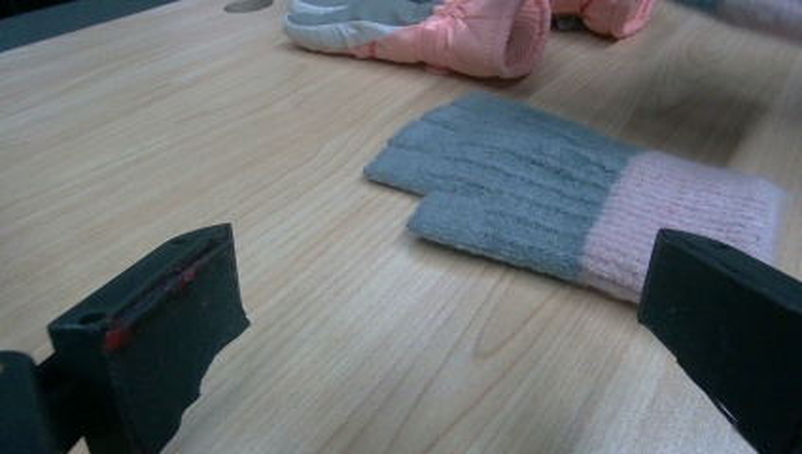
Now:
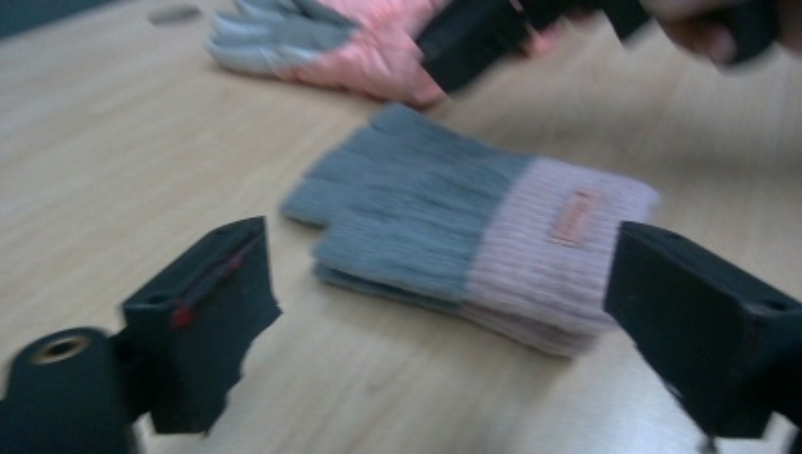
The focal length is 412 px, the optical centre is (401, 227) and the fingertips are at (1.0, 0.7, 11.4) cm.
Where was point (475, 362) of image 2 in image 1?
[598, 333]
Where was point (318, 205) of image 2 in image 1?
[403, 171]
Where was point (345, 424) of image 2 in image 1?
[451, 393]
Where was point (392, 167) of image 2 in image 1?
[479, 142]
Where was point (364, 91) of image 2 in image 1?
[445, 67]
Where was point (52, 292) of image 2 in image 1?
[133, 241]
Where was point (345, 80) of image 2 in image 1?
[425, 55]
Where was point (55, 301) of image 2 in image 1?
[135, 250]
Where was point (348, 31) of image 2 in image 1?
[432, 5]
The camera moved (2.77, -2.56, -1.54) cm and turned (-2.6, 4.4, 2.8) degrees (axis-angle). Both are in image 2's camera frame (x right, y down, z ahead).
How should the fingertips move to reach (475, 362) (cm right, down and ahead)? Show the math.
Match in image 1: (598, 333)
Lens distortion: small
Without the rotation = (598, 333) rotated by (2.6, -4.4, -2.8) degrees = (563, 302)
Shift in x = 563 - 475 = 88 px
Pixels from centre = 563 - 401 = 162 px
Depth = (focal length × move right - pixels from centre × move ahead) / shift = (412 × 2.77 - 162 × (-1.54)) / 88 = (1141.24 - (-249.48)) / 88 = 1390.72 / 88 = 15.8 cm
Right of the camera = (x - centre x) × depth / focal length = (475 - 401) × 15.8 / 412 = 2.8 cm
Down from the camera = (y - centre y) × depth / focal length = (362 - 227) × 15.8 / 412 = 5.2 cm
Offset = (right, down, depth) - fingertips = (2.8, 5.2, 15.8) - (1.0, 0.7, 11.4) = (1.8, 4.5, 4.4) cm
Between the fingers? no
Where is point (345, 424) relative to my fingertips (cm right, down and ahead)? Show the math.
Match in image 1: (451, 393)
Lens distortion: small
Without the rotation = (451, 393) rotated by (2.6, -4.4, -2.8) degrees = (426, 369)
Shift in x = 426 - 345 = 81 px
Pixels from centre = 426 - 401 = 25 px
Depth = (focal length × move right - pixels from centre × move ahead) / shift = (412 × 2.77 - 25 × (-1.54)) / 81 = (1141.24 - (-38.5)) / 81 = 1179.74 / 81 = 14.6 cm
Right of the camera = (x - centre x) × depth / focal length = (345 - 401) × 14.6 / 412 = -2.0 cm
Down from the camera = (y - centre y) × depth / focal length = (424 - 227) × 14.6 / 412 = 7.0 cm
Offset = (right, down, depth) - fingertips = (-2.0, 7.0, 14.6) - (1.0, 0.7, 11.4) = (-3.0, 6.3, 3.2) cm
Between the fingers? no
